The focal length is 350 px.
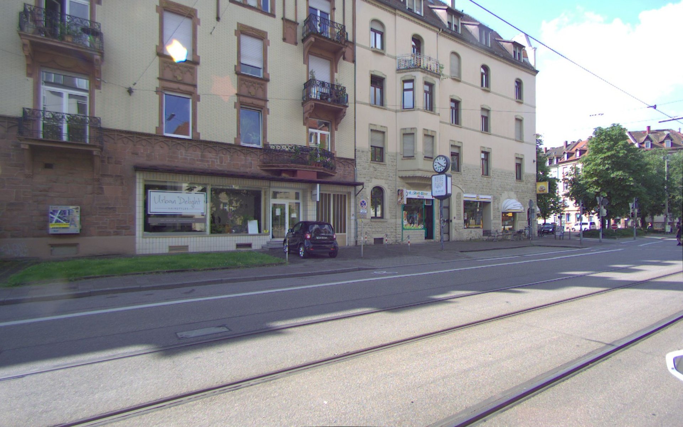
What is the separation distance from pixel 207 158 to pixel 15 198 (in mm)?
7004

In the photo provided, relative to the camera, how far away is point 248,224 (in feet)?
58.7

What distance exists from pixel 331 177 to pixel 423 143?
715cm

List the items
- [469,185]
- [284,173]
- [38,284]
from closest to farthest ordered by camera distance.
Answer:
[38,284]
[284,173]
[469,185]

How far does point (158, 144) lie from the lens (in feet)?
50.6

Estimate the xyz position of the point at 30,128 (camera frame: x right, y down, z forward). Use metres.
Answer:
(-11.73, -3.13, 13.08)

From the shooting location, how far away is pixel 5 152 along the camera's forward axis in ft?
41.6

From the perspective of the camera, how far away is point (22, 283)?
8353 millimetres

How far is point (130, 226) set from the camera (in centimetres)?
1482

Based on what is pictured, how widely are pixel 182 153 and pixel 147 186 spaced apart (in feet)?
12.0

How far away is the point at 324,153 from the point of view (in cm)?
1947

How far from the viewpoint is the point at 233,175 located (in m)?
17.3

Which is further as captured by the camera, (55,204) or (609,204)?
(609,204)

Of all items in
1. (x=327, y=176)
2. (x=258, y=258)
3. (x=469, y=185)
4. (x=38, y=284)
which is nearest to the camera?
(x=38, y=284)

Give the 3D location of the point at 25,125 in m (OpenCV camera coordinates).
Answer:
(-11.79, -3.23, 12.96)

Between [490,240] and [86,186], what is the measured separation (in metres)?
23.7

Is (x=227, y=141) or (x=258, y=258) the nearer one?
(x=258, y=258)

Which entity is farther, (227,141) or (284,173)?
(284,173)

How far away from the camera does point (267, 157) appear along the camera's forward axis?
59.7 ft

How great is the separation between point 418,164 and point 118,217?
16.9 metres

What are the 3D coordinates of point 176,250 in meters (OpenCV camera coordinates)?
(-7.39, 1.46, 15.49)

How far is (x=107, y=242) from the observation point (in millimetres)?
14322

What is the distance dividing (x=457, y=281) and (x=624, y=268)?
6.51m
